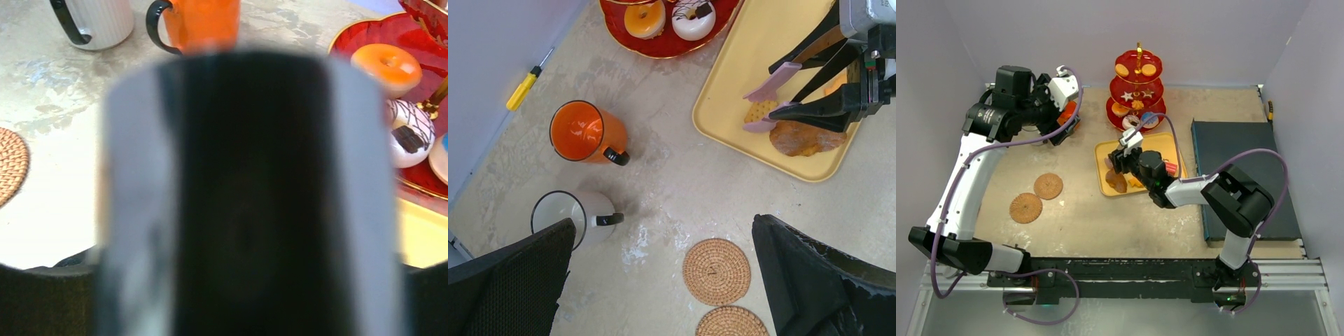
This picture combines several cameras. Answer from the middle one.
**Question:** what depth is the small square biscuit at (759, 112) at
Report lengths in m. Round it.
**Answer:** 0.43 meters

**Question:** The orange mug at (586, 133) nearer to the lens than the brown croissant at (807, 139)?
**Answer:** no

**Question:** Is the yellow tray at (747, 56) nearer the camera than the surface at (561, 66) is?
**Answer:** yes

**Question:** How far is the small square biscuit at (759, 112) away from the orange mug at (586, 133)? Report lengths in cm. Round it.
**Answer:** 27 centimeters

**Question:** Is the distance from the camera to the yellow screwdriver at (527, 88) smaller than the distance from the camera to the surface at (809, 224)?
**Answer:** no

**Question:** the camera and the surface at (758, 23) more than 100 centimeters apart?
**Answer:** no

